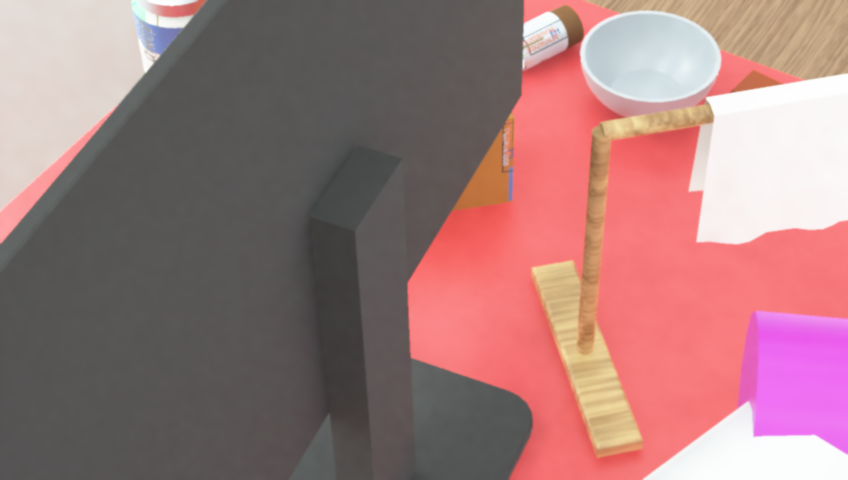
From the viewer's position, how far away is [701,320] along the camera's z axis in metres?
1.121

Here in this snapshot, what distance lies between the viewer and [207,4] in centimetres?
65.7

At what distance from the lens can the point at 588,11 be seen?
1.351 metres

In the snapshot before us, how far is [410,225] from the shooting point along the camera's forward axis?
964 mm

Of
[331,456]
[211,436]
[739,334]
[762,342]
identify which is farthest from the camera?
[739,334]

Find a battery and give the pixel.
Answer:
[551,35]

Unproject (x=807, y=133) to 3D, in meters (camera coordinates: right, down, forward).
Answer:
(0.227, -0.063, 0.973)

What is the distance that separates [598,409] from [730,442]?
0.417m

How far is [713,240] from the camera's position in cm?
102.4

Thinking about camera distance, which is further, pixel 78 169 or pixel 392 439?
pixel 392 439

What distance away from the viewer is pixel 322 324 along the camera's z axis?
86.5 cm

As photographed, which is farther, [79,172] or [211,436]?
[211,436]

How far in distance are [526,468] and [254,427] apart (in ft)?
0.877

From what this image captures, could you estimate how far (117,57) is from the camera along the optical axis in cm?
173.9

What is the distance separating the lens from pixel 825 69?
7.763ft

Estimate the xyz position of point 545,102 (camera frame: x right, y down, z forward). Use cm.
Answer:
(9.4, -10.7, 127.6)

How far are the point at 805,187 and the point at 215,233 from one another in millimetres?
437

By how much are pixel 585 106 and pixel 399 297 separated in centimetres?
42.3
